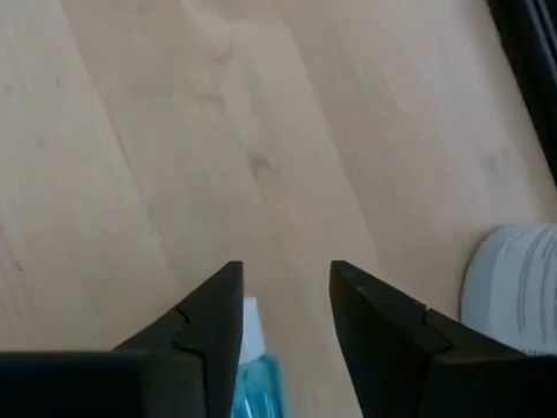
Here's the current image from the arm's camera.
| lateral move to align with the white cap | 1.0 centimeters left |
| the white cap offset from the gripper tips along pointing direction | 1.7 centimeters |
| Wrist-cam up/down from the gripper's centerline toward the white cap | down |
